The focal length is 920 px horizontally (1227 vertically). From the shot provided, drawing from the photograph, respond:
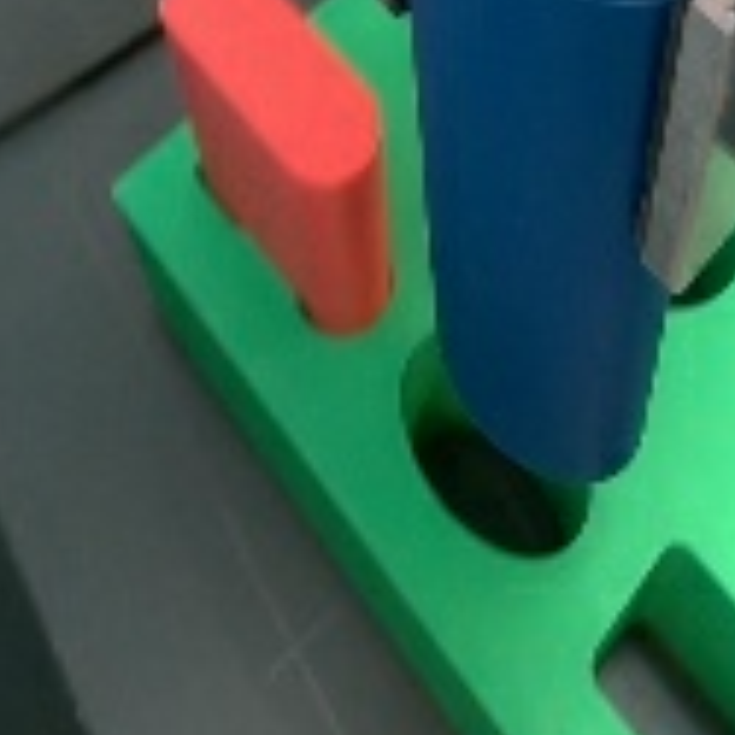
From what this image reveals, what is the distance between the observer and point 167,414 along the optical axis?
29.9 centimetres

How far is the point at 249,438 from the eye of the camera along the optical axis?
0.29 metres

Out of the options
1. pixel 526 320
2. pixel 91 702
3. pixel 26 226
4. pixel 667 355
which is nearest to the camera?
pixel 526 320

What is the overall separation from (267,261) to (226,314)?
1.6cm

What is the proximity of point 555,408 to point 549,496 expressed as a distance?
0.322ft

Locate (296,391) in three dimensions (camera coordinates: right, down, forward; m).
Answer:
(-0.017, 0.004, 0.243)

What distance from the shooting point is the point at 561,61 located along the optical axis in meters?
0.12

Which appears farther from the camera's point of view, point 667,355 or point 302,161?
point 667,355

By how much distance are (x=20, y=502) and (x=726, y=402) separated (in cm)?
20.5

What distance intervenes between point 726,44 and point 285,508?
0.659 ft

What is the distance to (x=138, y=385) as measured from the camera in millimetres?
303

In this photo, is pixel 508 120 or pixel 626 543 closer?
pixel 508 120

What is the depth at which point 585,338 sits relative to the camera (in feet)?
0.53

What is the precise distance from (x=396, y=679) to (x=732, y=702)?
0.09 meters

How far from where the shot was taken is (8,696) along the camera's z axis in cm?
24.4

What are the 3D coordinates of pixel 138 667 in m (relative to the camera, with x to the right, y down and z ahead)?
(-0.062, 0.062, 0.271)

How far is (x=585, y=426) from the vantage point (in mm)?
181

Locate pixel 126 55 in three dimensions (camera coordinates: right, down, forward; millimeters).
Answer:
(-89, -88, 353)

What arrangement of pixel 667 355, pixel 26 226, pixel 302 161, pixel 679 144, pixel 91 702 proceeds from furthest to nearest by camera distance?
pixel 26 226
pixel 91 702
pixel 667 355
pixel 302 161
pixel 679 144

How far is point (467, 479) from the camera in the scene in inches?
11.13

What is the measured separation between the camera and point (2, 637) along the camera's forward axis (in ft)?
0.84

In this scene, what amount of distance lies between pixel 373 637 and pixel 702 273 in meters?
0.14

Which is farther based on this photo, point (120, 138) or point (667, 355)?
point (120, 138)
